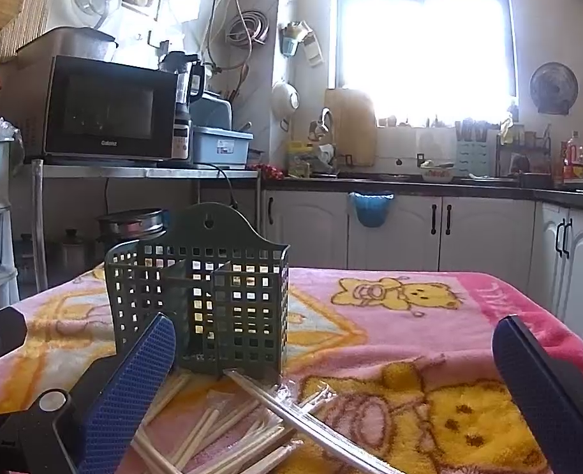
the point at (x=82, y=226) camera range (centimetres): 131.6
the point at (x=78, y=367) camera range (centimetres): 34.4
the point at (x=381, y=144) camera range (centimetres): 217.9
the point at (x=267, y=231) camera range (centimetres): 187.0
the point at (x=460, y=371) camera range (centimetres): 33.7
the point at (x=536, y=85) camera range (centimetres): 172.8
